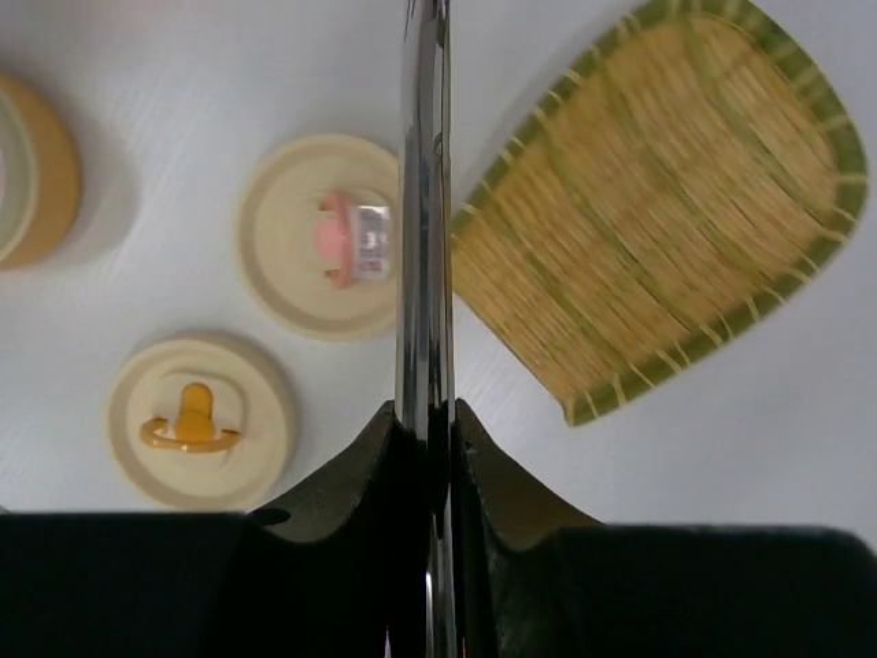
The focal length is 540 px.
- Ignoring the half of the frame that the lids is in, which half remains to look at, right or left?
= right
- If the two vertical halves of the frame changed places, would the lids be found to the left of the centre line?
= no
